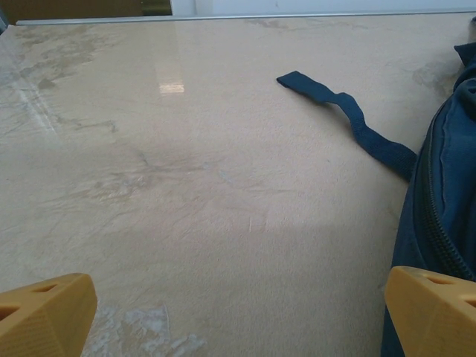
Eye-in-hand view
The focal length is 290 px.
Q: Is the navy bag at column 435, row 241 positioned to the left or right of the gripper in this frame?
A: It's right for the navy bag at column 435, row 241.
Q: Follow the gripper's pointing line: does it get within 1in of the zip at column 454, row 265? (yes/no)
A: no
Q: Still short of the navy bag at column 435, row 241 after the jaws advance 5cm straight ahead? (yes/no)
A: no
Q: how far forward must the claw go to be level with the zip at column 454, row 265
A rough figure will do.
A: About 0.01m.
